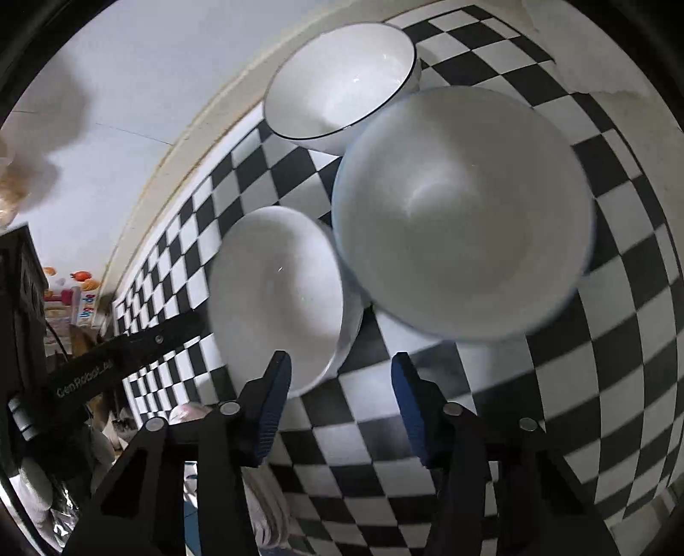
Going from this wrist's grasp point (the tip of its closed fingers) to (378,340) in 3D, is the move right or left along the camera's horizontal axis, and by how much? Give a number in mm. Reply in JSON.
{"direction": "right", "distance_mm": 26}

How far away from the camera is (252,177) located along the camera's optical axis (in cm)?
24.7

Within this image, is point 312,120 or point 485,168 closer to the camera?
point 485,168

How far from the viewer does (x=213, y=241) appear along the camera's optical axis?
27.6 centimetres

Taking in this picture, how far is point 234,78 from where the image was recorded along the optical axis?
0.215m

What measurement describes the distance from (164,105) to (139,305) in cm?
37.9

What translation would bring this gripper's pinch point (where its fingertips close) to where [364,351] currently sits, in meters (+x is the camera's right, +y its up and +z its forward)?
(0.016, -0.008, 0.059)

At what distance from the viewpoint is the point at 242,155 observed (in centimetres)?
25.7

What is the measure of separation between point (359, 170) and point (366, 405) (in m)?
0.161

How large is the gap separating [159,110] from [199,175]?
11.7cm

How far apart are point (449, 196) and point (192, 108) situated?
314mm

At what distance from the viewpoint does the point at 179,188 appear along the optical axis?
33.1 centimetres

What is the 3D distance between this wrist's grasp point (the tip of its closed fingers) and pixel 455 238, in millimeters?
107

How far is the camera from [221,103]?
0.235 metres

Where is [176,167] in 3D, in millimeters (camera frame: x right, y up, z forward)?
(-238, 180, 298)

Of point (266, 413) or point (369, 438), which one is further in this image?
point (369, 438)

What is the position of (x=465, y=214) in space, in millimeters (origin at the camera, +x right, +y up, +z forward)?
(83, 51, 153)

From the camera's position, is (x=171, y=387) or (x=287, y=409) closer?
(x=287, y=409)

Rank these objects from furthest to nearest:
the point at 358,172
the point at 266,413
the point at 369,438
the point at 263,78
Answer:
the point at 263,78
the point at 369,438
the point at 358,172
the point at 266,413

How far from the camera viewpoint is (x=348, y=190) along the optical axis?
12.4cm

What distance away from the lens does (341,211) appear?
124 millimetres

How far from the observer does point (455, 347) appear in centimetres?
15.7

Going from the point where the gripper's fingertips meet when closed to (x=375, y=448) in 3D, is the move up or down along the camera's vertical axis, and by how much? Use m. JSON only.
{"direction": "down", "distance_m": 0.089}

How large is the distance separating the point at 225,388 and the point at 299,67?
334 millimetres

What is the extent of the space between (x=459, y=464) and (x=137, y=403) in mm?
694

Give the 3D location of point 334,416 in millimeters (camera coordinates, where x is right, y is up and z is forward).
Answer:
(-4, -103, 199)

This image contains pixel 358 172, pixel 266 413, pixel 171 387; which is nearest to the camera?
pixel 266 413
